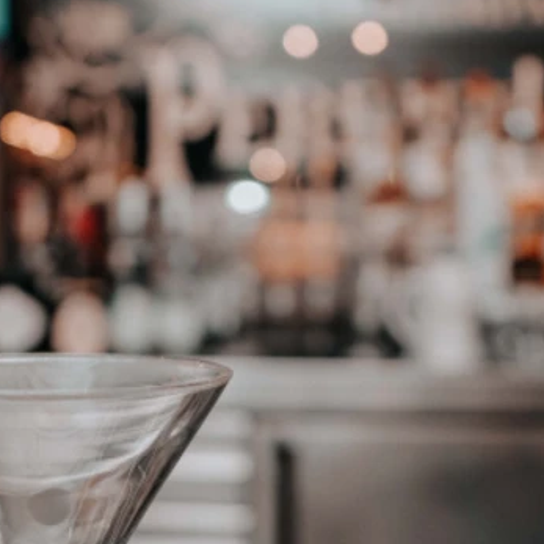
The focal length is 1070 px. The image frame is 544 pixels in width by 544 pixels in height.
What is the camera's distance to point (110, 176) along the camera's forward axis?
9.64 ft

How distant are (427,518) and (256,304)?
0.85m

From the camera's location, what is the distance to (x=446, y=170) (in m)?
2.89

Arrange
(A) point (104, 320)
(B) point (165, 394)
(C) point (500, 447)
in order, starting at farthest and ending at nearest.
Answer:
(A) point (104, 320) → (C) point (500, 447) → (B) point (165, 394)

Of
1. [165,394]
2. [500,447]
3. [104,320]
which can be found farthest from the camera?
[104,320]

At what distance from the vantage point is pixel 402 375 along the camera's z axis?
222 cm

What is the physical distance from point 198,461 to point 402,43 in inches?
51.8

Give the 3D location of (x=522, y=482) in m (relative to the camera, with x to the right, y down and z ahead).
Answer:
(0.52, 0.44, 2.21)

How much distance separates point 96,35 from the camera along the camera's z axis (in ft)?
9.73

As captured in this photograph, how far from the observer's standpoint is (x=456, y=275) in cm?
251

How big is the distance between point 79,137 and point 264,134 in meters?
0.51

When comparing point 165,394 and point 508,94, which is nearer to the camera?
point 165,394

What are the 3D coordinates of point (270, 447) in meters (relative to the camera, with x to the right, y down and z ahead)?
(0.00, 0.37, 2.24)

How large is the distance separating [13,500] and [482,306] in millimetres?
2325

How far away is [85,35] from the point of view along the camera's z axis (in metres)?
2.96

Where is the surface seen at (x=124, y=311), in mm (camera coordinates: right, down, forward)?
(-361, 96, 2610)

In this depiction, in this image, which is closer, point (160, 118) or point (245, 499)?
point (245, 499)

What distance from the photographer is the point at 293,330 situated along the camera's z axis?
285cm

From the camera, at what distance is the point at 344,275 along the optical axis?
2892mm

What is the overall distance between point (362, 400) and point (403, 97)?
1028 mm

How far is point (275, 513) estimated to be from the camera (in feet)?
7.34

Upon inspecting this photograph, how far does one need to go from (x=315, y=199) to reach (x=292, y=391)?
32.4 inches
